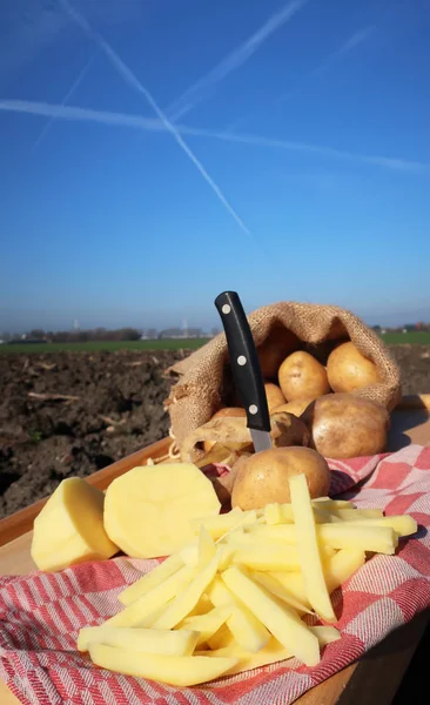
The distance between the lens and the pile of potato at column 242, row 591 is 49.8 cm.
Measured along its longest side, the raw potato stick at column 309, row 549 is about 8.4 cm.
Comparing the knife with the burlap sack, the nearer to the camera is the knife.
The distance separating the cut potato wedge at column 161, row 665 and the pile of potato at column 242, row 591 is roughly 5.9 cm.
The knife measures 2.2 cm across.
